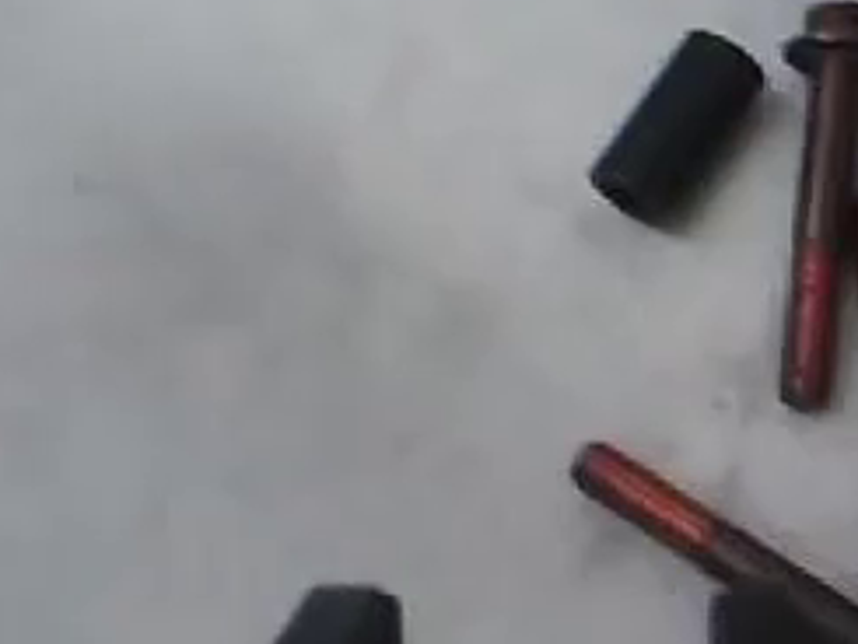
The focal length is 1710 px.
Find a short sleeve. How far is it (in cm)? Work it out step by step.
Position in the image: (677, 120)
Endpoints: (625, 210), (741, 48)
Size in pixels = sqrt((741 - 625)**2 + (210 - 48)**2) = 199 px
Physical size ~ 3.6 cm
Distance from the camera = focal length * physical size / size in pixels = 1710 * 3.6 / 199 = 30.9 cm
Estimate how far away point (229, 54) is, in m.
0.34
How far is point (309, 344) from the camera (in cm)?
31.6
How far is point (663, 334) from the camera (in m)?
0.31
